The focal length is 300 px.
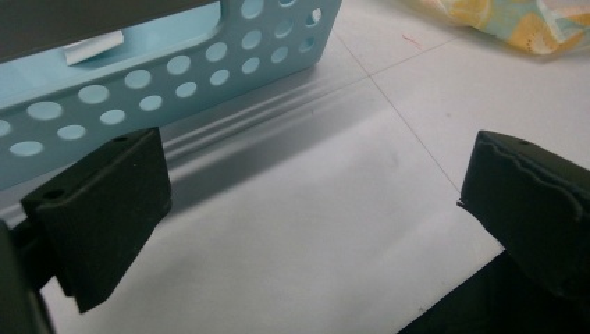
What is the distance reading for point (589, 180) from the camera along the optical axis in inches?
2.40

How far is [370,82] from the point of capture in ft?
0.551

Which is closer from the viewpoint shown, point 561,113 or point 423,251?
point 423,251

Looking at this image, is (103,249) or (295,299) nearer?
(103,249)

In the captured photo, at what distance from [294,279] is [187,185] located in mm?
61

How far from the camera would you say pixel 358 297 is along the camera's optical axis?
12.2cm

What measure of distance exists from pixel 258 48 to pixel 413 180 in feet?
0.311

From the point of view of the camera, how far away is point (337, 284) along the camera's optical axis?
4.86 inches

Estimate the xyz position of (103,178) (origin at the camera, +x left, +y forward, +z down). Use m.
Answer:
(0.039, 0.062, 0.002)

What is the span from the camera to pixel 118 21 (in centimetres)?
7.2

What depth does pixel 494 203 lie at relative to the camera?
77 millimetres

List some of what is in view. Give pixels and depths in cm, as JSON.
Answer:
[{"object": "blue basket", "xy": [173, 68], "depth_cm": 11.1}]

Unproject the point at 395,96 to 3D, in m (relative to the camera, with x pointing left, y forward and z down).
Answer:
(-0.056, 0.166, -0.039)

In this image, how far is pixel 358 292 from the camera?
123 mm

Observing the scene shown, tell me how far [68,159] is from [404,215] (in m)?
0.140

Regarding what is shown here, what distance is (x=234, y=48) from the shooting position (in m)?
0.119

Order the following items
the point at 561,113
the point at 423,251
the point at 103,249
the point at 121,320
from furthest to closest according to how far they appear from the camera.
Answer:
the point at 561,113, the point at 423,251, the point at 121,320, the point at 103,249

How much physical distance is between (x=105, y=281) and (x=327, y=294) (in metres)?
0.084
